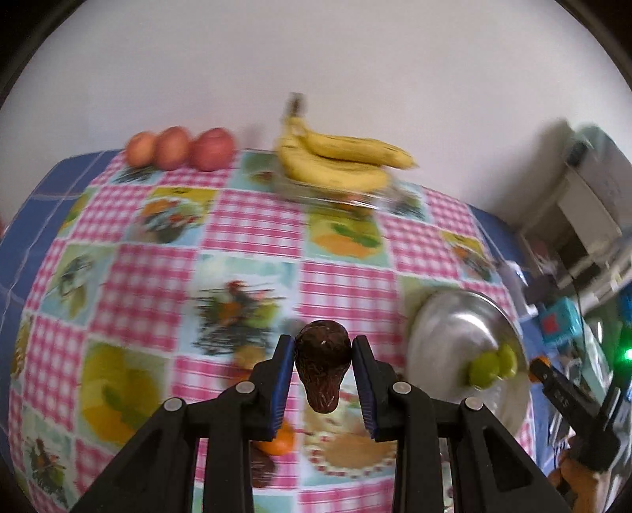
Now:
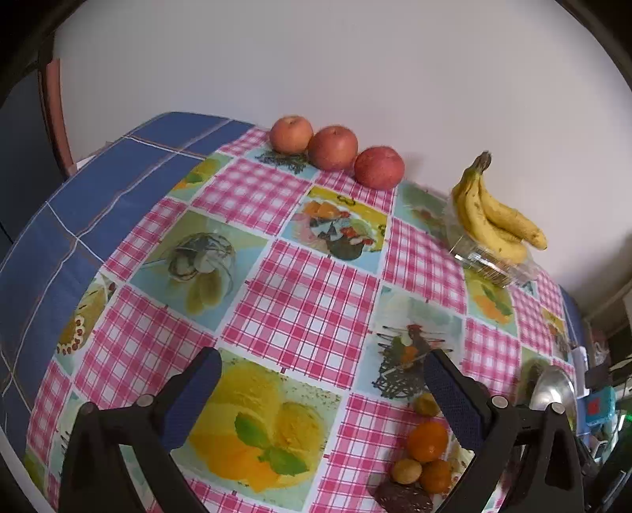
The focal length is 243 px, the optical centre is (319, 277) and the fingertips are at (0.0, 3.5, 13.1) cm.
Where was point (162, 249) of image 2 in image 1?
[55, 279]
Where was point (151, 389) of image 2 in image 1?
[58, 382]
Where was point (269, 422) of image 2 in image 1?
[121, 389]
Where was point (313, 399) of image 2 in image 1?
[148, 364]
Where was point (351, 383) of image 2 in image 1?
[175, 346]
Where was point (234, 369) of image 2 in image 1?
[96, 352]
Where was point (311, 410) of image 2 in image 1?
[147, 373]
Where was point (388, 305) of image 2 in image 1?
[207, 270]
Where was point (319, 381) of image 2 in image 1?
[151, 348]
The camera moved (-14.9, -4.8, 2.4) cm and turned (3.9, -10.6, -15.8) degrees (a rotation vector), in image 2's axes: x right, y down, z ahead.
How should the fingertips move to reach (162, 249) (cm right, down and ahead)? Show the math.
Match in image 1: (55, 279)
Lens distortion: too large to triangulate
Depth by eye: about 22.4 cm
Right of the camera: about -17.3 cm
Down from the camera: about -3.1 cm
From the fingertips = (right, down, depth) - fingertips = (-17.3, -3.1, 22.4) - (0.0, 3.5, 13.1) = (-17.3, -6.6, 9.3) cm
If I closed now, would that point be between the fingertips? no
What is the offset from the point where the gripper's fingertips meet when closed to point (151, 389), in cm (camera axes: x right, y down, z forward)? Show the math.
Match in image 1: (58, 382)
Lens distortion: too large to triangulate
Depth by eye: about 15.3 cm
Right of the camera: about -14.3 cm
Down from the camera: about 9.5 cm
From the fingertips = (right, down, depth) - fingertips = (-14.3, 9.5, 15.3) - (0.0, 3.5, 13.1) = (-14.3, 6.0, 2.2) cm
If I closed now, would that point be between the fingertips? no
